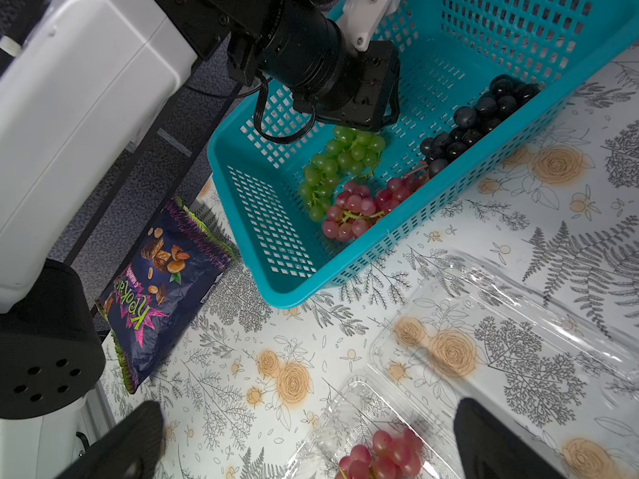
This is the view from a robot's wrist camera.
**Question:** After a horizontal flip (left swapped with right), which half of the image would the part of the teal basket at 545,30 be in, left or right?
**Answer:** Left.

**Question:** If this photo were cut into a left photo and a right photo, which one, right or left, would the teal basket at 545,30 mostly be missing from?
**Answer:** Left.

